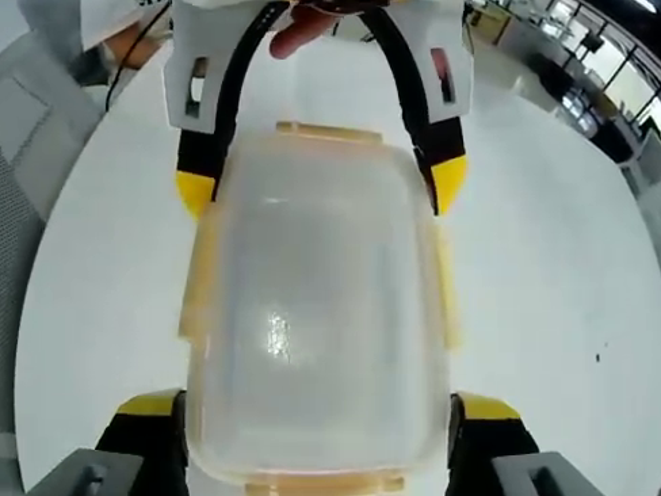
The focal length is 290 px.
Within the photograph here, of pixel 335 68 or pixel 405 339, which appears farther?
pixel 335 68

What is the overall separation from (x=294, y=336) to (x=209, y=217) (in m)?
0.09

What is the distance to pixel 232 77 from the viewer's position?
9.5 centimetres

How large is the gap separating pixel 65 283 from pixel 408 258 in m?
0.27

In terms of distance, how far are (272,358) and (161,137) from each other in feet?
0.74

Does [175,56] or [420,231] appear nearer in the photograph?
[175,56]

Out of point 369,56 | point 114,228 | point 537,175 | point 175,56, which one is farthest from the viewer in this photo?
point 369,56

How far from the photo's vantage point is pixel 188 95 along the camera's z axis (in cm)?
9.4

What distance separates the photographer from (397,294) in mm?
197

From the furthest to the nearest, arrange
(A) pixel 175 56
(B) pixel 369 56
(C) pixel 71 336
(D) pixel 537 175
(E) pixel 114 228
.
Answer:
1. (B) pixel 369 56
2. (D) pixel 537 175
3. (E) pixel 114 228
4. (C) pixel 71 336
5. (A) pixel 175 56

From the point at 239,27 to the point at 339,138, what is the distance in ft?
0.45

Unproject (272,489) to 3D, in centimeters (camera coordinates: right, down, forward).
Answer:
(-2.5, 11.4, 9.8)

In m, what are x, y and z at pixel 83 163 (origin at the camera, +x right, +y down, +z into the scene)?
(-0.250, -0.094, 0.203)

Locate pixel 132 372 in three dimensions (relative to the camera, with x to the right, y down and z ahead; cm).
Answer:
(-12.8, 7.9, 14.1)

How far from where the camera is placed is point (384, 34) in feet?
0.29

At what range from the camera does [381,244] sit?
0.21 meters

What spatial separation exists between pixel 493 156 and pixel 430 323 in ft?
0.80

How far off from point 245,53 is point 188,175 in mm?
62

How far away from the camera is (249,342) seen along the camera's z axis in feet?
0.56

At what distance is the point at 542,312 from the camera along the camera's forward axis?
0.22 meters

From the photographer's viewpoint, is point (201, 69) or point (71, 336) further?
point (71, 336)

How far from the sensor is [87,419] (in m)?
0.12

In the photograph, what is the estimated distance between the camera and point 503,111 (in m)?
0.38
